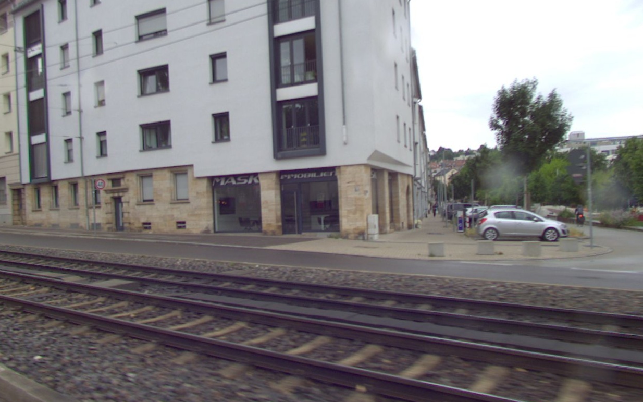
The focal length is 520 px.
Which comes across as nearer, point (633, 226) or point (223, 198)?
point (223, 198)

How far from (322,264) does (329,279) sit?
131 inches

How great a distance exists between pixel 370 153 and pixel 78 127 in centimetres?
2016

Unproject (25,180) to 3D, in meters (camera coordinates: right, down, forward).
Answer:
(-21.80, -1.50, 36.74)

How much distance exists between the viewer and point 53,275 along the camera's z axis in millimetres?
11628

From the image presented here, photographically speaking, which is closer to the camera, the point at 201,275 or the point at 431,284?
the point at 431,284

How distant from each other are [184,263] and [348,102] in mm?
12233

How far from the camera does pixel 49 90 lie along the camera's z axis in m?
34.5

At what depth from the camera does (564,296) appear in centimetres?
904

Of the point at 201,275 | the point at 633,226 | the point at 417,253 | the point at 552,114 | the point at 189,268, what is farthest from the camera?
the point at 633,226

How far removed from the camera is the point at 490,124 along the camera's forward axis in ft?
91.8

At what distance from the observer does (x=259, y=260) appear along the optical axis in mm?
15765

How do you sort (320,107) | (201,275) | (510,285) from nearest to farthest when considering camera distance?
1. (510,285)
2. (201,275)
3. (320,107)

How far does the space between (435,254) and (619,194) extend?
1968 inches

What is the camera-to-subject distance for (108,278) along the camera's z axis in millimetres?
11630

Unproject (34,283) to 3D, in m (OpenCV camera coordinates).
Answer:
(-5.75, 1.62, 10.00)

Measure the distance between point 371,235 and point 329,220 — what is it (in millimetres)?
5109

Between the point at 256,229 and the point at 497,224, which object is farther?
the point at 256,229

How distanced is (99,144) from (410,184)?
2133 centimetres

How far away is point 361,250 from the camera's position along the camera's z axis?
1960 centimetres

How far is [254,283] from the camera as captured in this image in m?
10.9

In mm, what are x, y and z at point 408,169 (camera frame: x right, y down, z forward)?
(5936, -2114, 36238)

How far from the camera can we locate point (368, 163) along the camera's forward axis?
24053 millimetres
